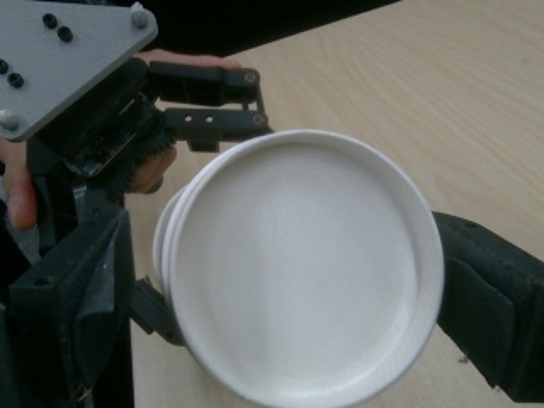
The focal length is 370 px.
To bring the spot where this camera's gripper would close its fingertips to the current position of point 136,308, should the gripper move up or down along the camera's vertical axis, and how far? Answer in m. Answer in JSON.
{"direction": "down", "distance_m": 0.039}

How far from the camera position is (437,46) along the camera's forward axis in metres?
0.394

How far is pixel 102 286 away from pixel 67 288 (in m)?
0.010

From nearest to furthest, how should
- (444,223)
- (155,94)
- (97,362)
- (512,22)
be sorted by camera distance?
(97,362) → (444,223) → (155,94) → (512,22)

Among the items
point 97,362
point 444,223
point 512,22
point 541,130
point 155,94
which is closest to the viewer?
point 97,362

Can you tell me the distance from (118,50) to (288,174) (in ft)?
0.243

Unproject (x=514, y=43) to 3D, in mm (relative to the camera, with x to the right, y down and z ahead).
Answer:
(234, -156, 379)

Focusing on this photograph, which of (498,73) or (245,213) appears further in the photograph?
(498,73)

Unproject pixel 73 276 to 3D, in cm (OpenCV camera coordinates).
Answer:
(-3.5, 1.3, 6.3)

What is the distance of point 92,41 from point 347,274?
10.2 cm

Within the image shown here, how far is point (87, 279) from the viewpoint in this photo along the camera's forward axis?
0.224ft

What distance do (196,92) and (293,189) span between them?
0.115 m

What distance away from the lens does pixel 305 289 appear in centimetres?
7.9

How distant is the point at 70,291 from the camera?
0.062 m

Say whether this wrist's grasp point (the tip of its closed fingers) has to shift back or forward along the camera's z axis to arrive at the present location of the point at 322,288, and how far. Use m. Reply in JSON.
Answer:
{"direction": "back", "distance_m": 0.033}

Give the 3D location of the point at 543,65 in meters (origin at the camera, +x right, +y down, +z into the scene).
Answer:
(0.240, -0.124, 0.350)

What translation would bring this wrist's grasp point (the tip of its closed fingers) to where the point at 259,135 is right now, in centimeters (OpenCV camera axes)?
(-0.5, -3.9, 6.1)

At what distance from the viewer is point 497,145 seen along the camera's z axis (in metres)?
0.297

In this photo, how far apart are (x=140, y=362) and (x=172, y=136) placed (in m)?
0.144

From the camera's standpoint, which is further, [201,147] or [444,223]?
[201,147]

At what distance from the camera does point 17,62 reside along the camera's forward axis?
106mm

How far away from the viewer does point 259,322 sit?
0.077 meters

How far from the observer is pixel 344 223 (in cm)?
8.1

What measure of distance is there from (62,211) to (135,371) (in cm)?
12.0

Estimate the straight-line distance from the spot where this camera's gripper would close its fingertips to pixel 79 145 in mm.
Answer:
89

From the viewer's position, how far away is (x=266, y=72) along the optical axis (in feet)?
1.340
